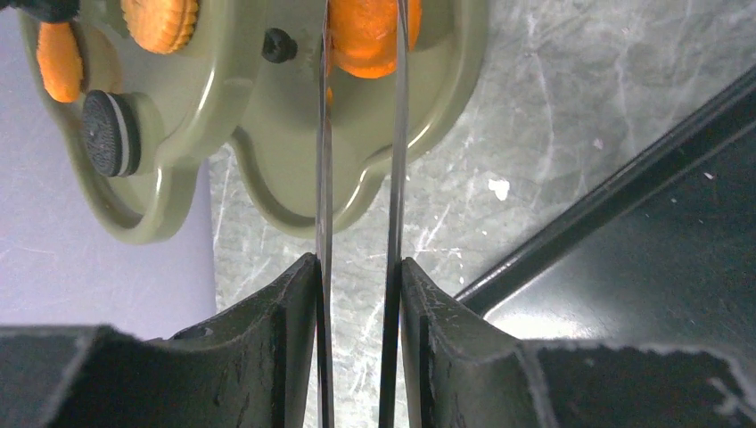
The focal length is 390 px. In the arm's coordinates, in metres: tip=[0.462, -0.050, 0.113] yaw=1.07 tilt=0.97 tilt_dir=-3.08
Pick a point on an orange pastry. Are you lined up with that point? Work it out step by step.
Orange pastry: pixel (356, 45)
Going straight down, the gripper lands at: (474, 231)
Error right in the image ~ -0.011 m
Error up in the image ~ 0.084 m
Image right, in the arm's axes = (cos(yaw), sin(yaw)) = (cos(1.07), sin(1.07)) = (0.480, 0.877)
Image up, in the arm's axes = (-sin(yaw), cos(yaw)) = (-0.877, 0.480)
Move = error right * image right + error up * image up = -0.011 * (0.480, 0.877) + 0.084 * (-0.877, 0.480) = (-0.079, 0.031) m
Target = tip + move = (0.462, -0.050) + (-0.079, 0.031) = (0.383, -0.019) m
Distance to move = sqrt((-0.079)**2 + 0.031**2) = 0.085 m
Lined up (within 0.02 m)? 0.085 >= 0.02, so no
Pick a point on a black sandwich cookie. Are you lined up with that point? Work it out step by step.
Black sandwich cookie: pixel (111, 134)
Going straight down, the gripper lands at: (474, 231)
Error right in the image ~ -0.136 m
Error up in the image ~ 0.052 m
Image right, in the arm's axes = (cos(yaw), sin(yaw)) = (cos(1.07), sin(1.07)) = (0.480, 0.877)
Image up, in the arm's axes = (-sin(yaw), cos(yaw)) = (-0.877, 0.480)
Move = error right * image right + error up * image up = -0.136 * (0.480, 0.877) + 0.052 * (-0.877, 0.480) = (-0.111, -0.094) m
Target = tip + move = (0.462, -0.050) + (-0.111, -0.094) = (0.351, -0.144) m
Distance to move = sqrt((-0.111)**2 + (-0.094)**2) = 0.145 m
Lined up (within 0.02 m)? 0.145 >= 0.02, so no
